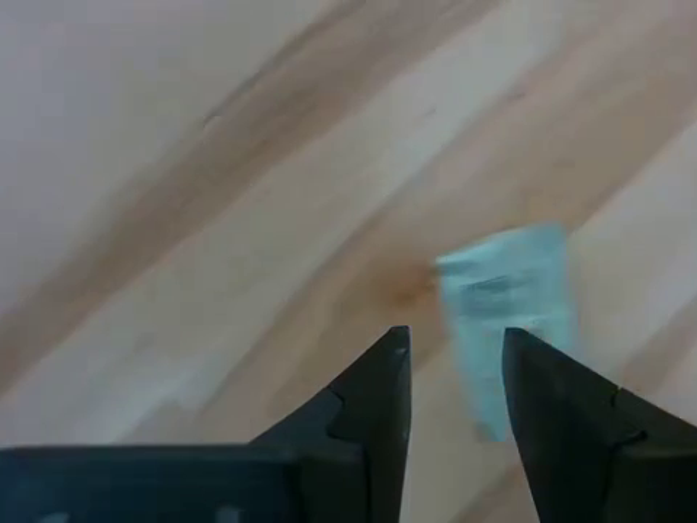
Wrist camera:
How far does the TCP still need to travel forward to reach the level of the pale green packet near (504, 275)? That'd be 27 millimetres.
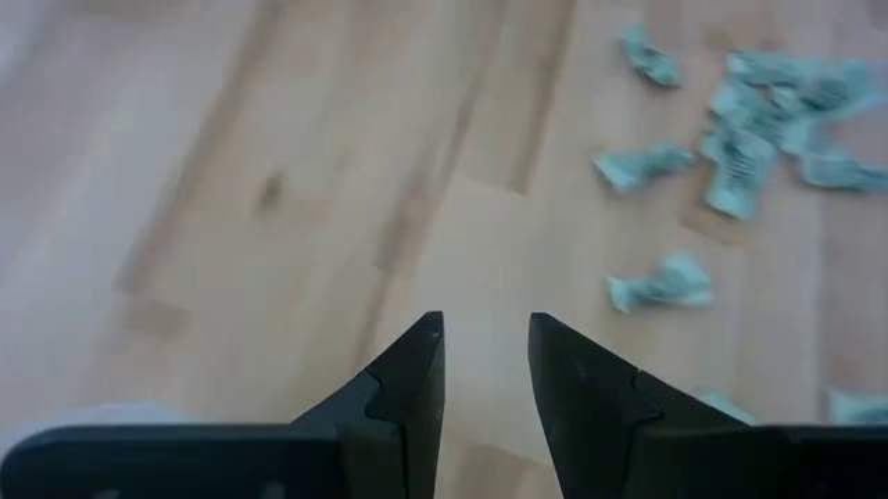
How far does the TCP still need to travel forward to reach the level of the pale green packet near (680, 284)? That'd be 116 millimetres.
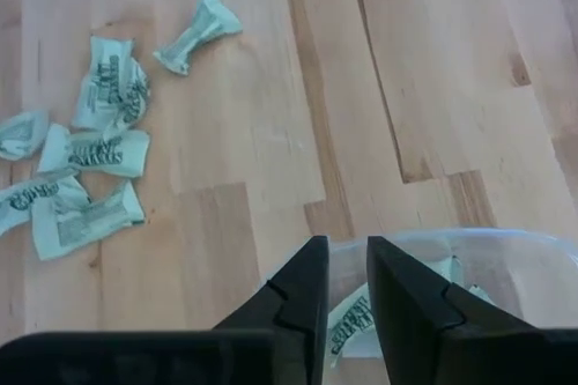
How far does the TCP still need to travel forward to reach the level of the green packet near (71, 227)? That'd be 94 millimetres.
